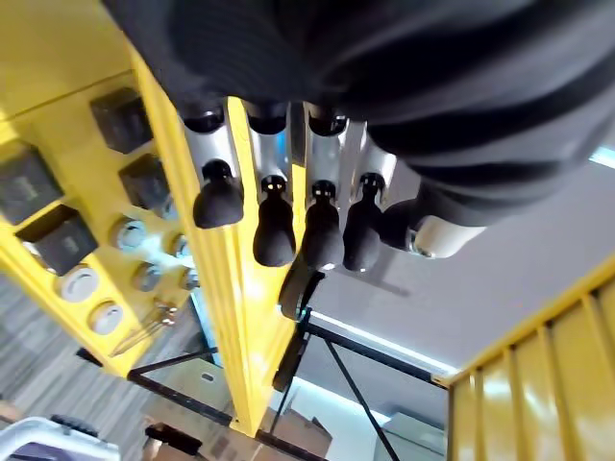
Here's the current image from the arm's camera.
Point [126, 199] has a depth from the camera of 763mm.
The direct distance between point [28, 273] and point [19, 246] works out to 63mm.
The depth of point [28, 273] is 587mm.
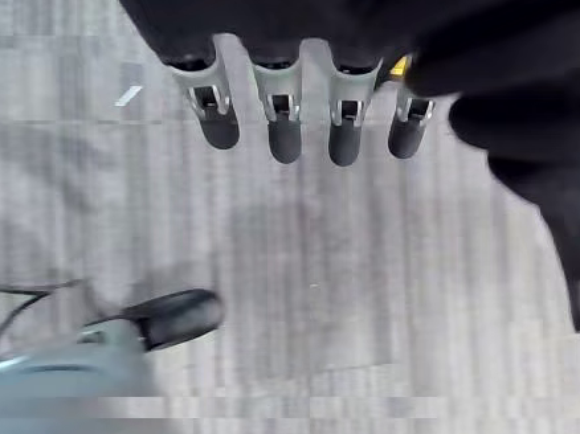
Point [474, 142] has a depth from the camera of 75mm.
The direct distance between point [19, 297] and point [134, 234] works out to 155mm.
The depth of point [77, 173] is 571mm.
